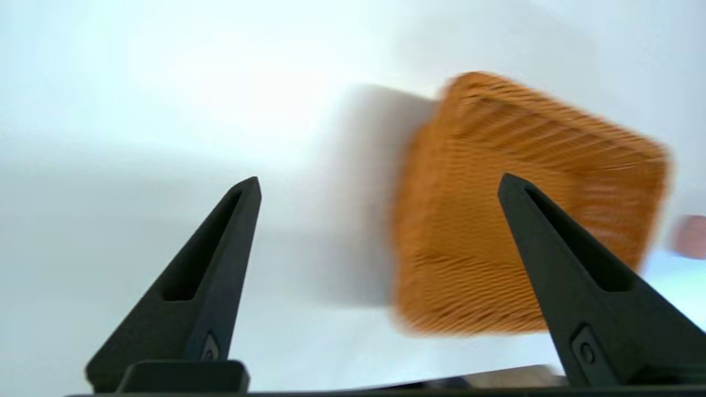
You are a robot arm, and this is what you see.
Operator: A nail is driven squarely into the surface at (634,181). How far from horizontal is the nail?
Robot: Approx. 6°
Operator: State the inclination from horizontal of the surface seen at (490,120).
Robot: Approx. 75°
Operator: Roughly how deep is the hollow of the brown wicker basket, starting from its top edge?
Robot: Approx. 8.1 centimetres
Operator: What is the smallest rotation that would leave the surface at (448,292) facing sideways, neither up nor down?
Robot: Approx. 21°
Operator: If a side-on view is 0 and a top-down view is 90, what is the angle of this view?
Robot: Approx. 66°
